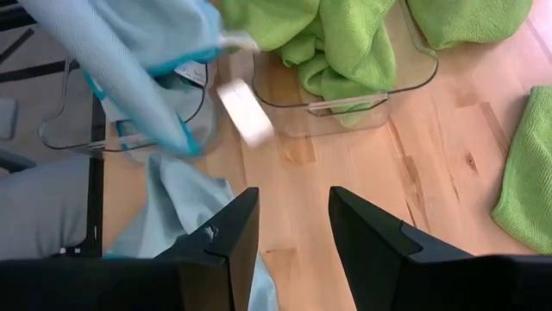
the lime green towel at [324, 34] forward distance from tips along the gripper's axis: 23 centimetres
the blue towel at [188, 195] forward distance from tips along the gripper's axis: 15 centimetres
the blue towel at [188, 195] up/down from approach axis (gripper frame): down: 8 centimetres
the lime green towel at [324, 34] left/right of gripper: right
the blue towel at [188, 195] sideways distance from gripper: left: 10 centimetres
